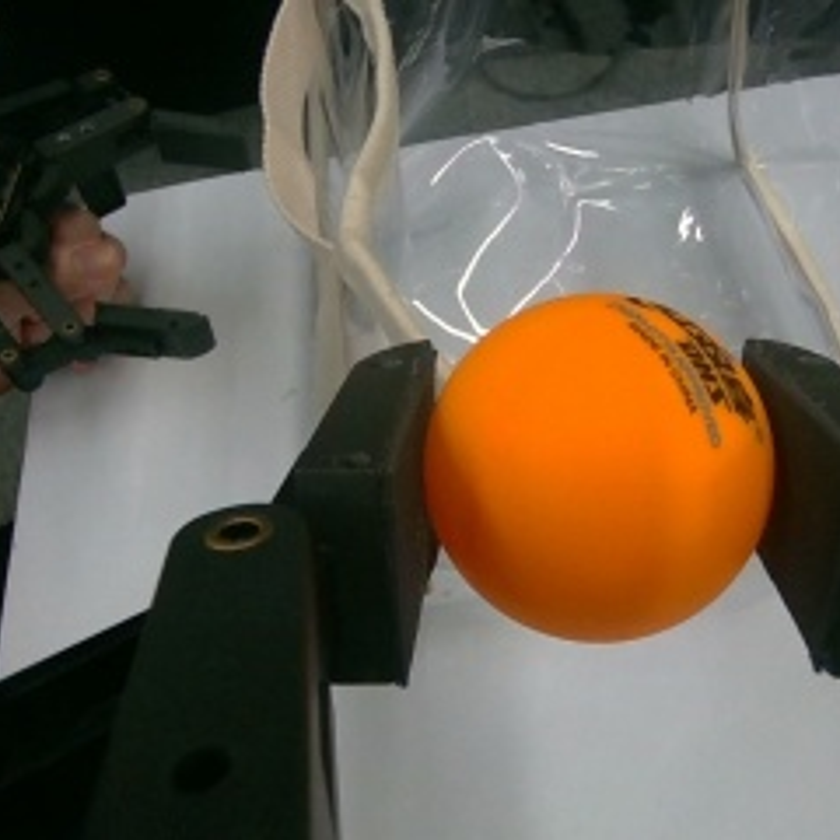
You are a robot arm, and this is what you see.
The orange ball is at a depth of 0.082 metres.
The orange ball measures 0.041 metres across.
